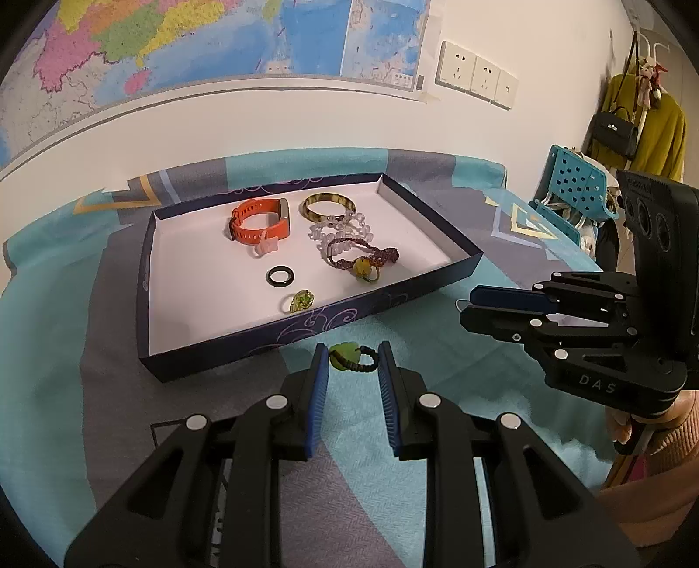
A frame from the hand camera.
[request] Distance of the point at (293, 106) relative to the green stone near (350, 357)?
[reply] Roughly 340 mm in a straight line.
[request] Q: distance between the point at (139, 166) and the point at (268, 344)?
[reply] About 310 mm apart.
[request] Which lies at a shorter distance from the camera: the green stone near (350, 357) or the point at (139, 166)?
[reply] Closer: the green stone near (350, 357)
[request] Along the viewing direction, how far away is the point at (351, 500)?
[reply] 111 mm or so.
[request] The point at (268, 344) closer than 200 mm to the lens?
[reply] Yes.
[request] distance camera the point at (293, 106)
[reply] Somewhere near 306 mm.
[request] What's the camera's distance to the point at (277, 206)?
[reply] 278 mm, roughly.
